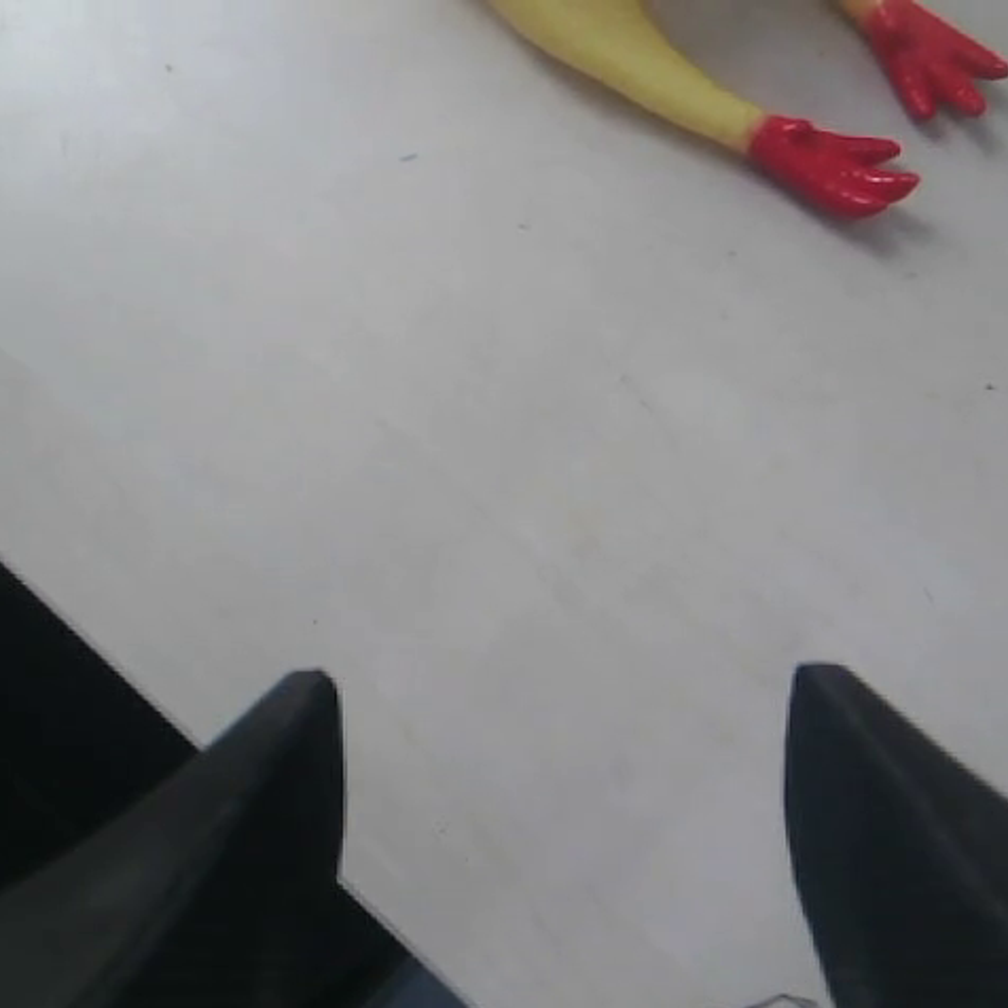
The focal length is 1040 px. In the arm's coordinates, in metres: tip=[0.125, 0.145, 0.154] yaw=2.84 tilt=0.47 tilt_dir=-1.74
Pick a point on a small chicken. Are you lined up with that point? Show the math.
Small chicken: at (606, 41)
Going straight down, the gripper lands at: (589, 644)
Offset right in the image: about 0.001 m
Offset up in the image: about 0.171 m
Image right, in the arm's axes = (cos(yaw), sin(yaw)) = (cos(2.84), sin(2.84)) = (-0.955, 0.297)
Image up, in the arm's axes = (-sin(yaw), cos(yaw)) = (-0.297, -0.955)
Move = offset right * image right + offset up * image up = 0.001 * (-0.955, 0.297) + 0.171 * (-0.297, -0.955) = (-0.052, -0.163) m
Target = tip + move = (0.125, 0.145) + (-0.052, -0.163) = (0.073, -0.018) m
Length of the move = sqrt((-0.052)^2 + (-0.163)^2) = 0.171 m
Lined up (within 0.02 m)? 0.171 >= 0.02, so no
